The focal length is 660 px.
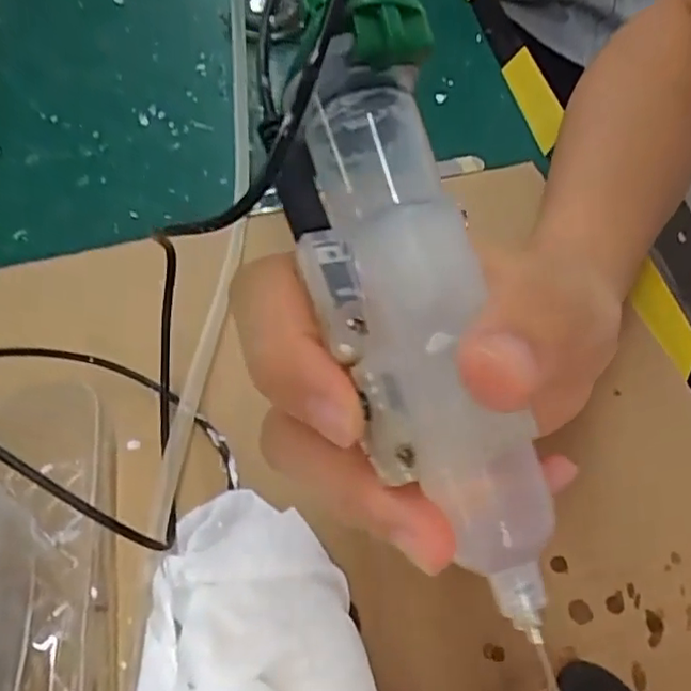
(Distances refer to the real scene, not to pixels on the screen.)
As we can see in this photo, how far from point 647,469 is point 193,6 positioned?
379 millimetres

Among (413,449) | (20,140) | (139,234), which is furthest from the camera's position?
(20,140)

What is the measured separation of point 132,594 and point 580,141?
239 mm

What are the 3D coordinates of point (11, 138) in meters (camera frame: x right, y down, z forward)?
(-0.159, -0.098, 0.359)

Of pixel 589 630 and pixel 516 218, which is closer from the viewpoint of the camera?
pixel 589 630

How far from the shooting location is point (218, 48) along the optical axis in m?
0.402

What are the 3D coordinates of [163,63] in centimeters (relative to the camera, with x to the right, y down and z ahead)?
(-9.6, -15.1, 39.9)

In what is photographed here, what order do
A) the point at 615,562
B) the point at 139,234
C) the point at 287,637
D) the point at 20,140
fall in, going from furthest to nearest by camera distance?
1. the point at 20,140
2. the point at 139,234
3. the point at 615,562
4. the point at 287,637

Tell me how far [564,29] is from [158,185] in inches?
24.92

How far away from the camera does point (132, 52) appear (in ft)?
1.320

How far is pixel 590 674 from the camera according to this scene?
0.542 feet

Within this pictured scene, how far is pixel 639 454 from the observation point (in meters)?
0.231

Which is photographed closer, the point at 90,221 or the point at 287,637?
the point at 287,637

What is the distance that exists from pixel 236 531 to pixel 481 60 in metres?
0.310

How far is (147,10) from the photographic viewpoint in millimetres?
426

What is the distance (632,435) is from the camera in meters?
0.236

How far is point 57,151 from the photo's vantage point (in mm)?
354

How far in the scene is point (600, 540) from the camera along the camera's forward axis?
21.1 centimetres

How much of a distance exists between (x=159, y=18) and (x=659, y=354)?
0.341 meters

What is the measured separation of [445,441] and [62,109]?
319mm

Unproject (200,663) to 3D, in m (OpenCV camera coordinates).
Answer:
(-0.037, 0.083, 0.170)

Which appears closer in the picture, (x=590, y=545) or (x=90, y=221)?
(x=590, y=545)

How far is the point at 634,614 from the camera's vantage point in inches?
7.60
